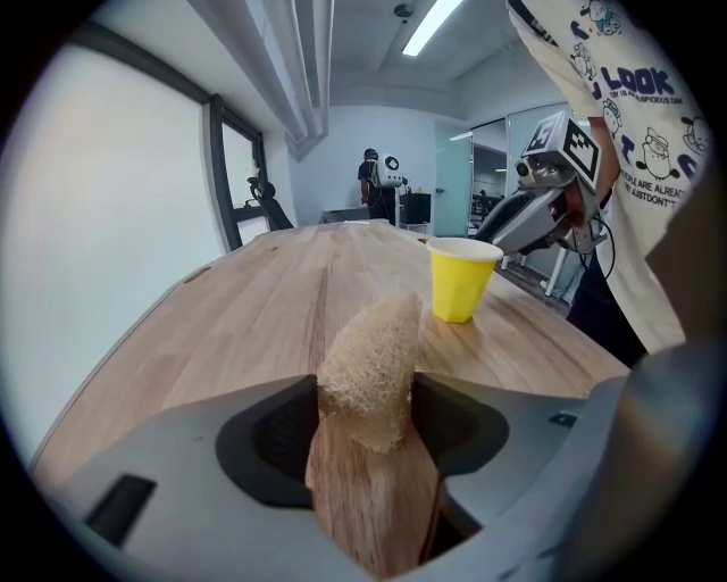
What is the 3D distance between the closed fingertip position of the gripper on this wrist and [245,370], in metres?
0.11

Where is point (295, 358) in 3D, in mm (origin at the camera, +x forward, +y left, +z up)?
(139, 57, -63)

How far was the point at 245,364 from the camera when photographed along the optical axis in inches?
5.17

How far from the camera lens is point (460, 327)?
0.16 metres

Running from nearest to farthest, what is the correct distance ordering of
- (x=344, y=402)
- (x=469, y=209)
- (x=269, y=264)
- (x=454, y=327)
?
1. (x=344, y=402)
2. (x=454, y=327)
3. (x=269, y=264)
4. (x=469, y=209)

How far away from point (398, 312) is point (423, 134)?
353.9 centimetres

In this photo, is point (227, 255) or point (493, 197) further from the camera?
point (493, 197)

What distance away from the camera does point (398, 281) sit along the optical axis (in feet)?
0.84

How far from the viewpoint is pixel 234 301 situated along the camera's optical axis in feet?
0.76

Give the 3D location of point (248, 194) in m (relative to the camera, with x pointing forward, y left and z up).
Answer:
(1.264, 1.009, 0.825)

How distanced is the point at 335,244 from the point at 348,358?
43.9 centimetres

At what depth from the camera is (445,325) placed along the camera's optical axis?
163 mm

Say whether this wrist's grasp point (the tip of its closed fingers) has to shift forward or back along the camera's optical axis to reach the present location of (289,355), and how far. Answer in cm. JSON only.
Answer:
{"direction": "forward", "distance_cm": 3.2}

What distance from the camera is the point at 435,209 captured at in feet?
9.30

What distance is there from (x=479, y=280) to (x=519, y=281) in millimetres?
2281

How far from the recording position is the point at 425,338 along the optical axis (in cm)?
15.1

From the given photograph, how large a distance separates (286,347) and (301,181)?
285.1cm

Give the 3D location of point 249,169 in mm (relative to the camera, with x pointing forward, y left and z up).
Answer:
(1255, 1048, 1101)

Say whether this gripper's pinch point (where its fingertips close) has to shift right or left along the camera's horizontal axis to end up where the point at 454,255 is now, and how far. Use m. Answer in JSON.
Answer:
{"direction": "right", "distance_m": 0.069}

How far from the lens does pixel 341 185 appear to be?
2.43m

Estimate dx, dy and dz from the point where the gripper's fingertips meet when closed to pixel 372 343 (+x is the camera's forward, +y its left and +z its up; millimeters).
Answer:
(-28, 2, 25)

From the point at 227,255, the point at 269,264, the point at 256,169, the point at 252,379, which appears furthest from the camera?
the point at 256,169

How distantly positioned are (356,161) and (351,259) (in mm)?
2721

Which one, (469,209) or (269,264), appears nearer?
(269,264)

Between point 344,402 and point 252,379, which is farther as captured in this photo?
point 252,379

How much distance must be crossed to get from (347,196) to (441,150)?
192.4 cm

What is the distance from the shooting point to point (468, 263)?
0.415 ft
